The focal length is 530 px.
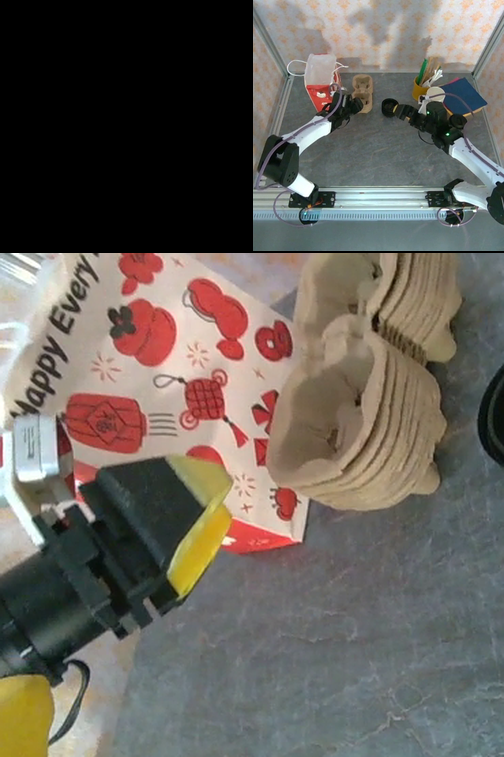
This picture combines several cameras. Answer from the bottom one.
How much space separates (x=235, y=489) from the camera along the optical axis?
447mm

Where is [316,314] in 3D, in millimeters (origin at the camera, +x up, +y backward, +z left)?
(148, -411, -51)

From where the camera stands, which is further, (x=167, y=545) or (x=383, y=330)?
(x=383, y=330)

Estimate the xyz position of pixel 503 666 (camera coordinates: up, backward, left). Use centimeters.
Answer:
(-9.2, -29.0, -14.2)

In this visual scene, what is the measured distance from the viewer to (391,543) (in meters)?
0.391

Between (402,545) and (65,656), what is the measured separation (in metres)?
0.233

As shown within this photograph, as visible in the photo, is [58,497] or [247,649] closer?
[58,497]

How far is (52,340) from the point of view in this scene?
376 mm

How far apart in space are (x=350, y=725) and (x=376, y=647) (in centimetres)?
5.7

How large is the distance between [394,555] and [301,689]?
13.4cm

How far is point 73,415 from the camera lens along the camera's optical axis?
1.268 ft

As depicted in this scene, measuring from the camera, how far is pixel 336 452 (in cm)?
38.2

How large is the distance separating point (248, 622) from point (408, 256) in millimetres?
343

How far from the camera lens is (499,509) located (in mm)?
323

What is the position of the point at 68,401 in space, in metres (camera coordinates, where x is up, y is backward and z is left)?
(0.072, -0.383, 0.127)

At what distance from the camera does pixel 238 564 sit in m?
0.565

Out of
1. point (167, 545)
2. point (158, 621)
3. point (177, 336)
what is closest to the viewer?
point (167, 545)

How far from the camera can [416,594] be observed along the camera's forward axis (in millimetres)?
358

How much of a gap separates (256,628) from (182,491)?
0.847ft

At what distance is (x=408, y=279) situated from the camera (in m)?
0.337

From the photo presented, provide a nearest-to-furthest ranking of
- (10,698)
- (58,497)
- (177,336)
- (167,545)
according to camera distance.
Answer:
(10,698) → (167,545) → (58,497) → (177,336)

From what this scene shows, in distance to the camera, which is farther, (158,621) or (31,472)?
(158,621)

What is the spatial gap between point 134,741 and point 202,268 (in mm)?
519
